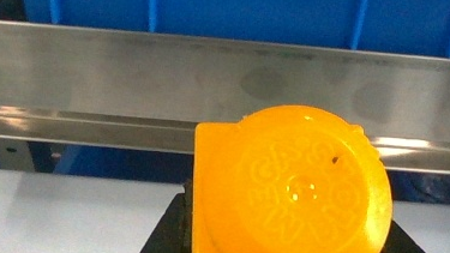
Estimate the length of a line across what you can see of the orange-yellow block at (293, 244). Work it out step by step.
Physical span ≈ 2.9 cm
Edges: (192, 241), (380, 247)
Span in pixels = √((380 - 192)² + (247 - 241)²) = 188 px
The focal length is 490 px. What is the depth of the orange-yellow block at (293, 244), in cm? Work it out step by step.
Depth = focal length · physical span / span in pixels = 490 · 2.9 / 188 = 7.6 cm
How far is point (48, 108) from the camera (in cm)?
35.5
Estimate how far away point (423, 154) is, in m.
0.366
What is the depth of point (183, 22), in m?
0.321
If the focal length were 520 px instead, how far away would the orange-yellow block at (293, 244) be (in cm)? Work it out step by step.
Depth = focal length · physical span / span in pixels = 520 · 2.9 / 188 = 8.0 cm
